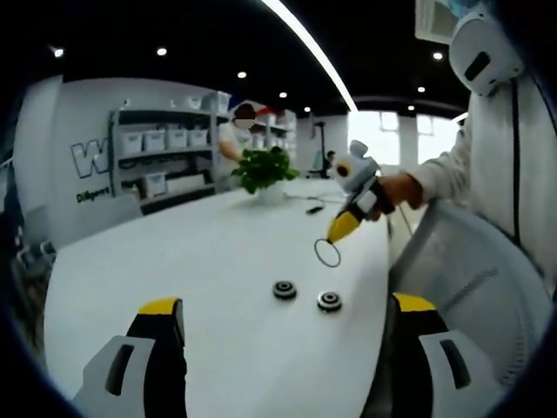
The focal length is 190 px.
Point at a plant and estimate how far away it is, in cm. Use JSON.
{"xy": [262, 169], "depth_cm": 90.5}
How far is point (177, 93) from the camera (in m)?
2.151
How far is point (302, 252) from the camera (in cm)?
48.1
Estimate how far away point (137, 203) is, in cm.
94.7
